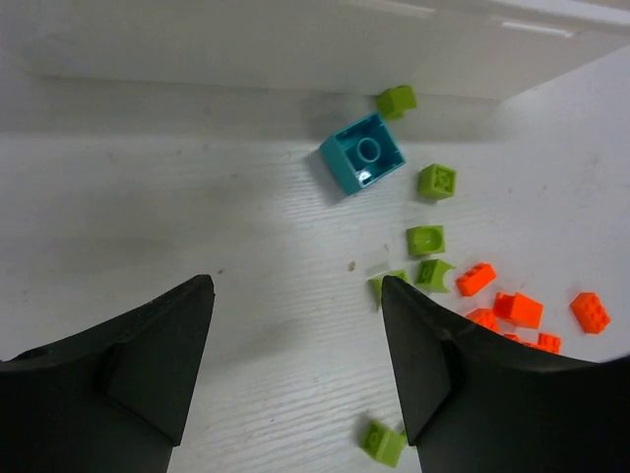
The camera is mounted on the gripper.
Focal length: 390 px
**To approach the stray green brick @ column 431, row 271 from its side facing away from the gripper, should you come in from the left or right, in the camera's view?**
right

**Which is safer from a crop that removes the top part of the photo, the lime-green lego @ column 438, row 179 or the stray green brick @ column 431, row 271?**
the stray green brick

